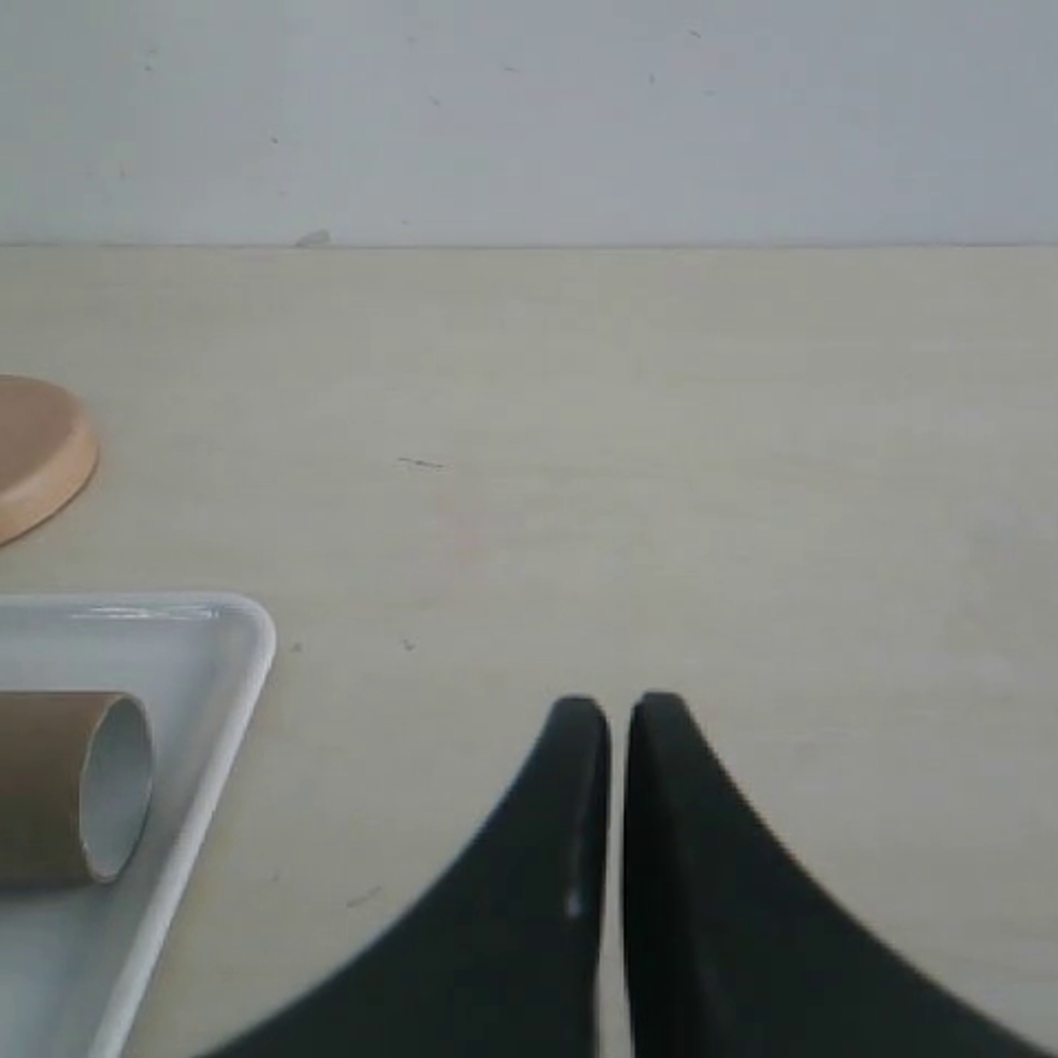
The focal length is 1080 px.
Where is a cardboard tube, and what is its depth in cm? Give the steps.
Location: (36, 772)
Edges: (39, 693), (39, 884)
Size in the image = 884 - 693 = 191 px
Real size: about 5.1 cm
Distance = focal length * real size / size in the image = 1080 * 5.1 / 191 = 28.8 cm
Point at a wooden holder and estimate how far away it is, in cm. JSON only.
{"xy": [9, 441], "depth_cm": 46.6}
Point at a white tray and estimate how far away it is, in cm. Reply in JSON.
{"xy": [29, 975], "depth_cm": 28.8}
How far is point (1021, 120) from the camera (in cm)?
62.1
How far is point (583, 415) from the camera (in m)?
0.516
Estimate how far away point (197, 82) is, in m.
0.626
